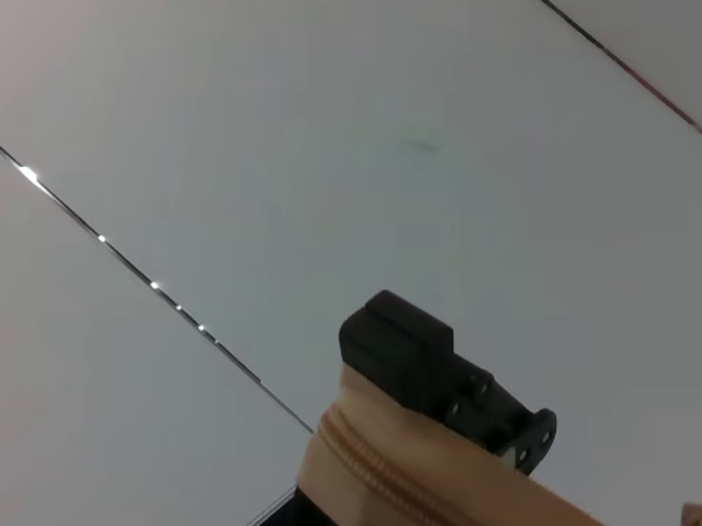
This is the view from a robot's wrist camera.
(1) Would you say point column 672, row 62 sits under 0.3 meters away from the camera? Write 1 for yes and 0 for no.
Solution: 0
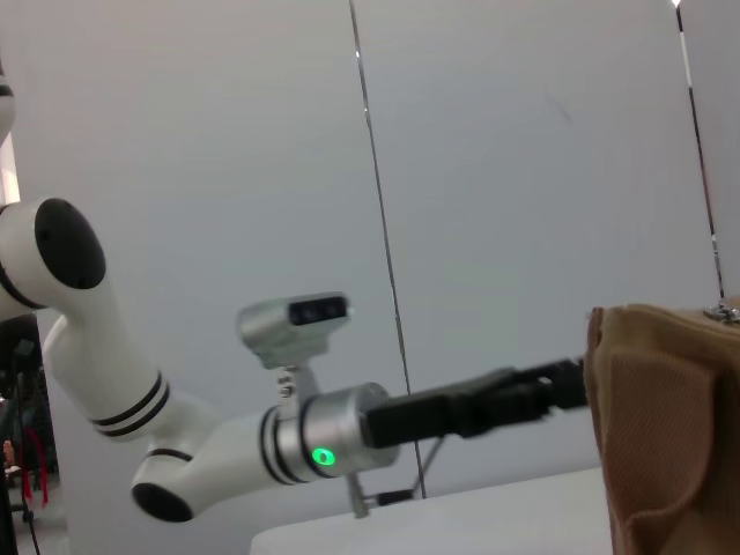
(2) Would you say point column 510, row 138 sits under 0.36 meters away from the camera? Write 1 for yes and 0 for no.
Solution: 0
